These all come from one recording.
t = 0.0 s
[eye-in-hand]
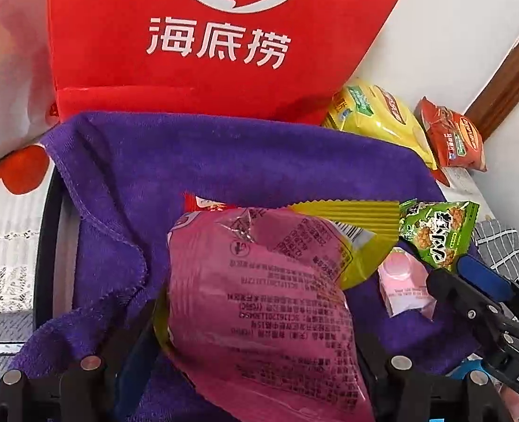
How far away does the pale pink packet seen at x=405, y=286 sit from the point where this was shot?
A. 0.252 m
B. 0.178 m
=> B
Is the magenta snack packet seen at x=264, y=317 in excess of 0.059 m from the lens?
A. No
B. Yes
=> B
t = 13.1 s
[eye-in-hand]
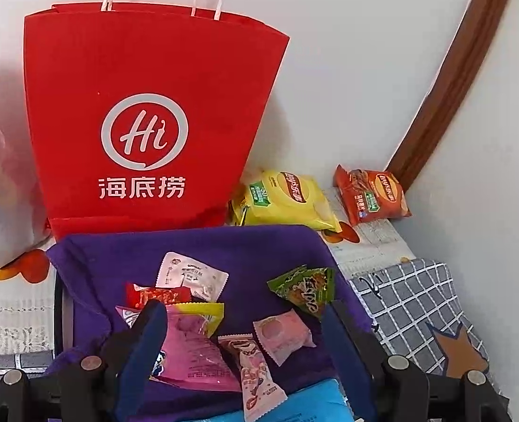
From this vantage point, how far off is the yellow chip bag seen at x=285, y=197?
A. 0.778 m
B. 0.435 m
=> B
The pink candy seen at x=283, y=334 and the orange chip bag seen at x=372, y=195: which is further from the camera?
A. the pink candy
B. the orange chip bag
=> B
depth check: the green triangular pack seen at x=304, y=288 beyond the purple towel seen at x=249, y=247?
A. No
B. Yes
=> A
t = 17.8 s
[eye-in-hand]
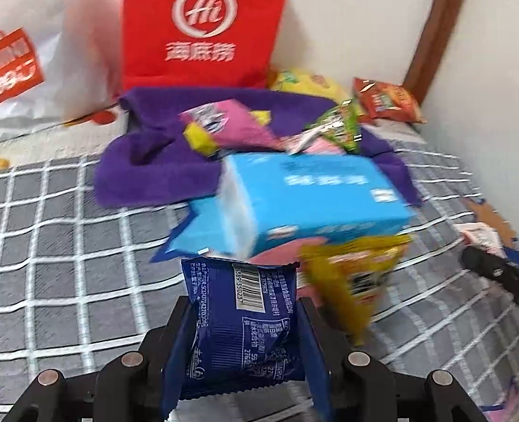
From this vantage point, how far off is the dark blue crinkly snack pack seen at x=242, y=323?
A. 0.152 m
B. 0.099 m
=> B
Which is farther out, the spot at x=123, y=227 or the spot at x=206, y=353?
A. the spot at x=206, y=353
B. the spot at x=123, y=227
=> B
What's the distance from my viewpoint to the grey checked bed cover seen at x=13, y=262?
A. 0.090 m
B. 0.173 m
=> B
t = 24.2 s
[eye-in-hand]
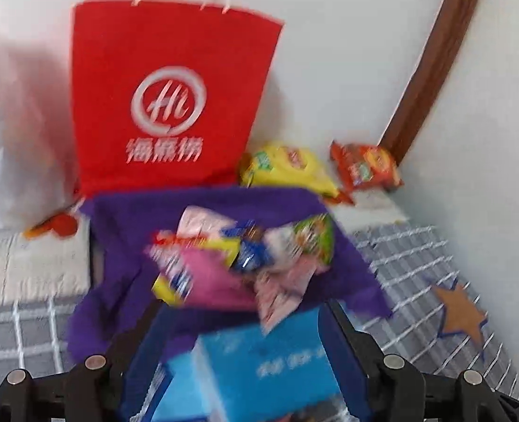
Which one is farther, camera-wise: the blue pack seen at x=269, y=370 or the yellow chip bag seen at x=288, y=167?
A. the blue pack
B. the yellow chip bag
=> B
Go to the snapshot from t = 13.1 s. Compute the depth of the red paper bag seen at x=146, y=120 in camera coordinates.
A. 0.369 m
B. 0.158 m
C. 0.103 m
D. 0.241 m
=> D
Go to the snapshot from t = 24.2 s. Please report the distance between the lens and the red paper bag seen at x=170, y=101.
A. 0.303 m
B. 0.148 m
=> A
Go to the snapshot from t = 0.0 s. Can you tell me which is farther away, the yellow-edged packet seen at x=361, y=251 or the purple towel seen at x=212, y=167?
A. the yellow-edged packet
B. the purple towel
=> B
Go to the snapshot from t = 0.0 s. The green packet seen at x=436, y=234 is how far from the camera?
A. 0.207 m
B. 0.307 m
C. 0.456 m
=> A
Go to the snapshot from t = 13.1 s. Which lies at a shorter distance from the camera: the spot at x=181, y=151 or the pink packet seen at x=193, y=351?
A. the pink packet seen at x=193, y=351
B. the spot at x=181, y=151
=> A
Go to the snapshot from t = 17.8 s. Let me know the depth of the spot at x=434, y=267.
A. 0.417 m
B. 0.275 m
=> B
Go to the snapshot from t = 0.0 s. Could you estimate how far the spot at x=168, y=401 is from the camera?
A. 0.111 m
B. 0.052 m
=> A
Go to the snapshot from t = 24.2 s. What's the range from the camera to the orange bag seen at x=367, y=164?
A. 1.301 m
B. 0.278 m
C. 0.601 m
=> C
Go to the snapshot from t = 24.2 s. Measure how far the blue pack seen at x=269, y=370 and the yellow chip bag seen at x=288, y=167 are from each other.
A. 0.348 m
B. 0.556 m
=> A
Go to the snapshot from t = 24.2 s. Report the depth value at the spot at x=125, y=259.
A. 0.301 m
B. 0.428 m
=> A
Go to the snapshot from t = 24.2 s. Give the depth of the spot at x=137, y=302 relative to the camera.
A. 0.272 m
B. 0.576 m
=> A
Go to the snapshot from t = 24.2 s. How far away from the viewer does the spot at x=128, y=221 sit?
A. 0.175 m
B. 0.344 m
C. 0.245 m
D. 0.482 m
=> B
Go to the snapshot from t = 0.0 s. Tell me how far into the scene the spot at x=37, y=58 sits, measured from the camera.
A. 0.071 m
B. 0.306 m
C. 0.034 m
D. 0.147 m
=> D
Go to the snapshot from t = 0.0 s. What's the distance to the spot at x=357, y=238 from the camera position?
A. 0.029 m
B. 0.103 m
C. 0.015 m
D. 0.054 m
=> B
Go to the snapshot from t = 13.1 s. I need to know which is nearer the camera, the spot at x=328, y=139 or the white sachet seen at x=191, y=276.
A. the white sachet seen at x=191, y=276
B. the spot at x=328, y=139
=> A
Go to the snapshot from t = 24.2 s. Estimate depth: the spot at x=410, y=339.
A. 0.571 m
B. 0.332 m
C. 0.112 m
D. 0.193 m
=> B
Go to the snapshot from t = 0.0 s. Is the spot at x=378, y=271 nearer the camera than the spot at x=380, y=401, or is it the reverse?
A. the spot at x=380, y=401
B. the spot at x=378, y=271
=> A
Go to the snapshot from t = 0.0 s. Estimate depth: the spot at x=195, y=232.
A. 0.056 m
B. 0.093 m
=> B
